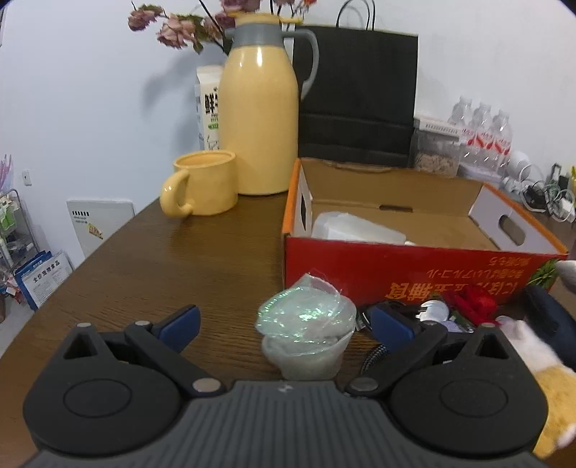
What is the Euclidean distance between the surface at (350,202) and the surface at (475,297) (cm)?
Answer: About 26.6 cm apart.
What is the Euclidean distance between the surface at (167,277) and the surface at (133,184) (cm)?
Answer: About 69.0 cm apart.
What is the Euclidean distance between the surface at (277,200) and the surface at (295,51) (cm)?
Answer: About 31.8 cm apart.
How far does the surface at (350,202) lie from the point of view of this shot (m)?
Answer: The surface at (350,202) sits about 0.411 m away.
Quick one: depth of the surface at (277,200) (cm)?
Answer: Close to 43.0 cm.
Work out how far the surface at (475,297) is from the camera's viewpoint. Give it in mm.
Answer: The camera is 173 mm from the surface at (475,297).
